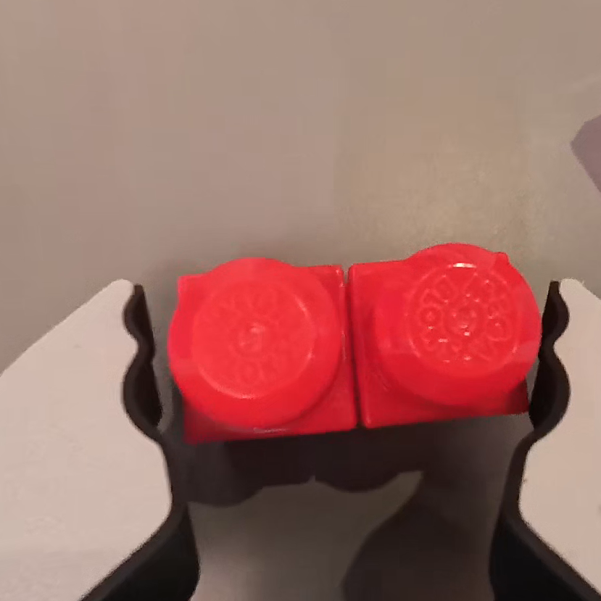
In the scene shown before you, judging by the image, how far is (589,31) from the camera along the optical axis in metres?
0.159

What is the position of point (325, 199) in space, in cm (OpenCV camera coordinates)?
(0.8, -2.6, 15.4)

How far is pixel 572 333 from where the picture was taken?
10.0 cm

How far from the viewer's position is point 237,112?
0.159m

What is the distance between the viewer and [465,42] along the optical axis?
160 mm

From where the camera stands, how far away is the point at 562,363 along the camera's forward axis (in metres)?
0.093

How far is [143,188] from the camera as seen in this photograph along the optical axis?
156 mm

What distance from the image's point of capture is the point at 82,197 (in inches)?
6.16

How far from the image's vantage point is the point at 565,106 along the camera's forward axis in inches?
6.12

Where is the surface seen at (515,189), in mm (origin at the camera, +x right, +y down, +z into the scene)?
(58, -29, 152)

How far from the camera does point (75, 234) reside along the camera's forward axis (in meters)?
0.155
